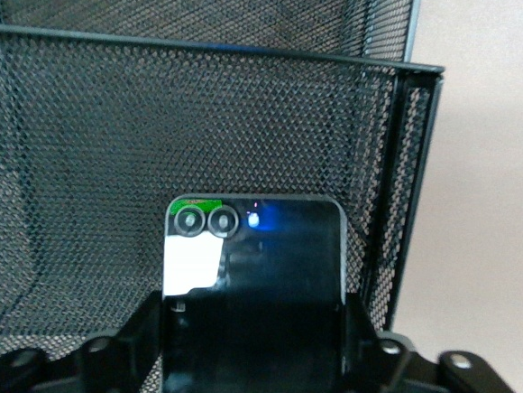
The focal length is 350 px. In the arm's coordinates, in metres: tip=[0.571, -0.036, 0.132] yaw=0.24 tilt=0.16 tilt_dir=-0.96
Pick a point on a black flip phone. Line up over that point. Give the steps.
Black flip phone: at (253, 280)
Where the gripper would land: (257, 305)
Offset right in the picture: about -0.001 m
Offset up in the picture: about 0.021 m
Picture right, in the arm's axes = (cos(yaw), sin(yaw)) = (cos(0.24), sin(0.24)) = (0.971, 0.238)
Picture up, in the arm's axes = (-sin(yaw), cos(yaw)) = (-0.238, 0.971)
Move = offset right * picture right + offset up * picture up = -0.001 * (0.971, 0.238) + 0.021 * (-0.238, 0.971) = (-0.006, 0.020) m
Target = tip + move = (0.571, -0.036) + (-0.006, 0.020) = (0.565, -0.016) m
Length of the move = sqrt((-0.006)^2 + 0.020^2) = 0.021 m
Already lined up (within 0.02 m)? 0.021 >= 0.02, so no
